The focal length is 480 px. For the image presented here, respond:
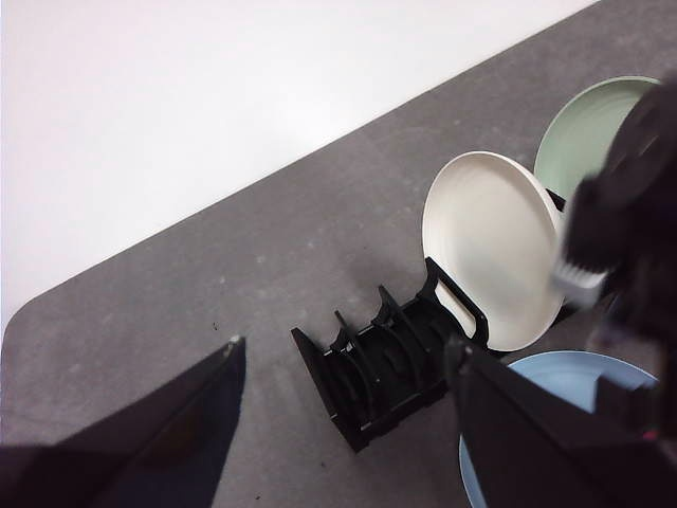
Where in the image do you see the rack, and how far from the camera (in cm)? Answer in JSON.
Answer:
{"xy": [381, 370], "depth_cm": 53.0}

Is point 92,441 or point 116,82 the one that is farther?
point 116,82

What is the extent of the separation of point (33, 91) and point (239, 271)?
1.219ft

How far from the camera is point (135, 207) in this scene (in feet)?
2.67

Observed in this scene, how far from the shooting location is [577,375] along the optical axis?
0.47m

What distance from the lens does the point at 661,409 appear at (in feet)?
0.74

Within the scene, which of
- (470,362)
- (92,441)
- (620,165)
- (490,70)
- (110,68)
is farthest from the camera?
(490,70)

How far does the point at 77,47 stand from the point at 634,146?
69.3 cm

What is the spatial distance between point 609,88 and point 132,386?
0.67 m

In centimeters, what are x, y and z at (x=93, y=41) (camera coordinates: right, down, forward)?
(-34.1, -28.8, 65.1)

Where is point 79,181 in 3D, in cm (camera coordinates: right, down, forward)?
(-41.6, -11.4, 75.4)

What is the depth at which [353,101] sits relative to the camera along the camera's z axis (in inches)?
33.65

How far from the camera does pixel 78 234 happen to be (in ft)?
2.63

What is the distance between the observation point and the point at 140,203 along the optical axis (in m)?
0.81

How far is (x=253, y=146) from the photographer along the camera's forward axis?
83.2 cm

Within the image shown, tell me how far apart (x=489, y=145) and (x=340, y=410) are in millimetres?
489

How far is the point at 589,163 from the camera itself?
53.8cm

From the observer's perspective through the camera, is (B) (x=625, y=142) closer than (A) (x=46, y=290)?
Yes
